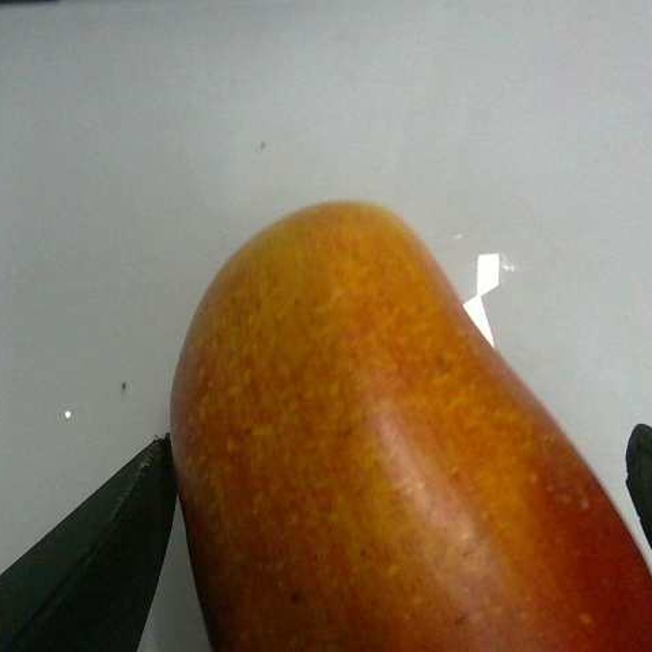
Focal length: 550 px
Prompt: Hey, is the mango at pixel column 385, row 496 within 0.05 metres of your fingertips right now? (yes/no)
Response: yes

